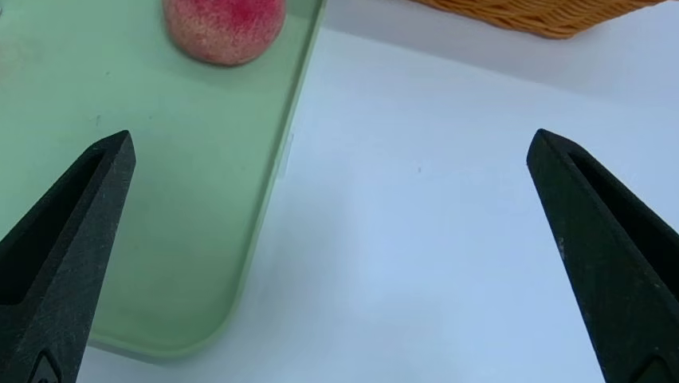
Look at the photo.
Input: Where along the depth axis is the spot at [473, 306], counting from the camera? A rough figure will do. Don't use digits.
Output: Twenty-eight centimetres.
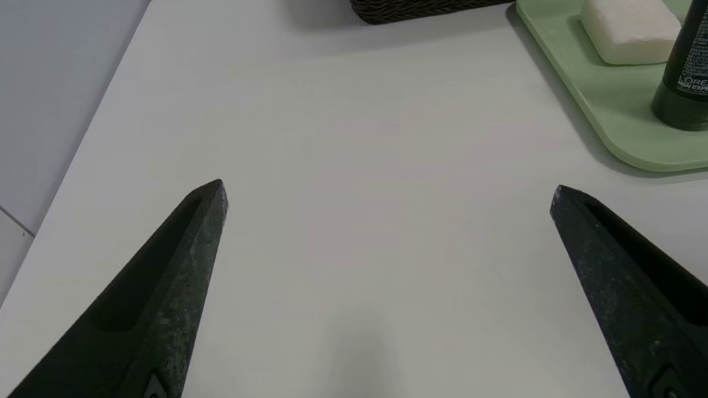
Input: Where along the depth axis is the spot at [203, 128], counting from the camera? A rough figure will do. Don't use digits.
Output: Thirty-nine centimetres.
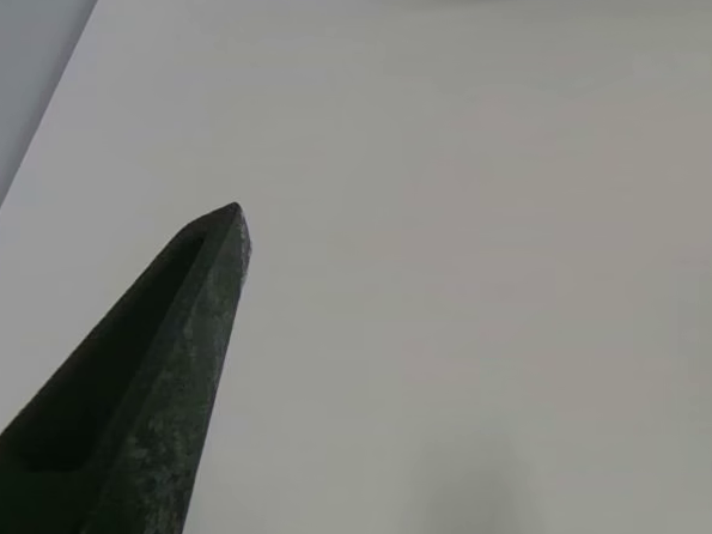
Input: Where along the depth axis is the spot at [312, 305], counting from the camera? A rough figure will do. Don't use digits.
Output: Thirty-two centimetres.
